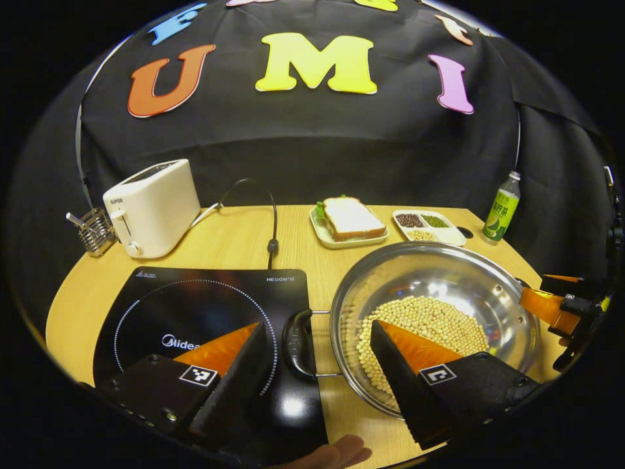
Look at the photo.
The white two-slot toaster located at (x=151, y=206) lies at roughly 0.272 meters from the camera.
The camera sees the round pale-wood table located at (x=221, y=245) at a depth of 0.367 meters.
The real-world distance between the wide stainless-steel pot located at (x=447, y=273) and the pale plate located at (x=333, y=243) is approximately 0.197 meters.
